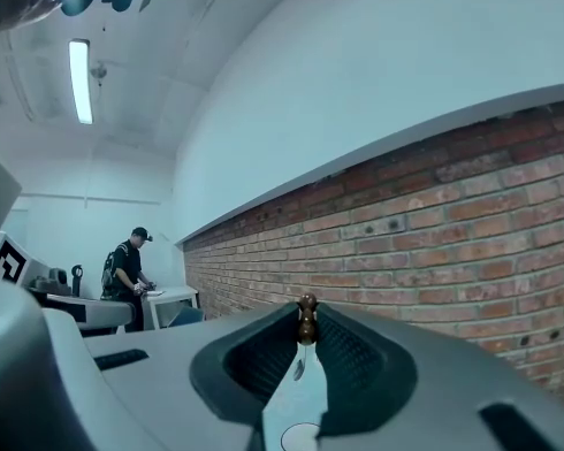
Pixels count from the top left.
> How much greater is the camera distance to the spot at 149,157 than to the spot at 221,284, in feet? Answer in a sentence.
It's 3.9 ft farther away.
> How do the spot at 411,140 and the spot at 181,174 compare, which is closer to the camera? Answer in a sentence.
The spot at 411,140 is closest.
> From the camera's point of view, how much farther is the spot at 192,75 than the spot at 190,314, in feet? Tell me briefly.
1.2 ft farther.
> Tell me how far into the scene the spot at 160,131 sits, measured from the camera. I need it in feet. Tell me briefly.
Estimated at 7.6 ft.
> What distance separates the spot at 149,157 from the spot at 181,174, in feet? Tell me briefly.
3.8 ft or so.
